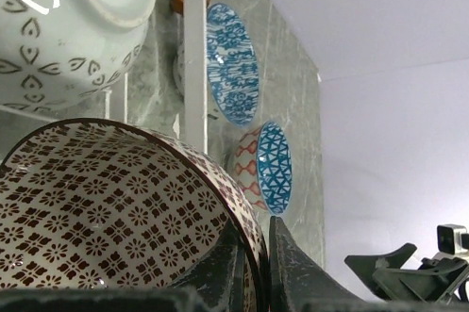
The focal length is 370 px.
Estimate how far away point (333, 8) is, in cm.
67.4
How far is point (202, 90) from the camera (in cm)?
20.2
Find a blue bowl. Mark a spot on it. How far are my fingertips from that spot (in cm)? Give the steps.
Where the fingertips would meet: pixel (266, 223), depth ≈ 14.9 cm
Blue bowl: pixel (233, 79), depth ≈ 41.8 cm
Forward = object depth - fingertip depth = 41.8 - 14.9 = 26.9 cm
Right of the fingertips ≈ -3.5 cm
Down from the fingertips ≈ -12.9 cm
Straight-line distance = √(forward² + right² + down²) = √(26.9² + (-3.5)² + (-12.9)²) = 30.0 cm
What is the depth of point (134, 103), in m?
0.310
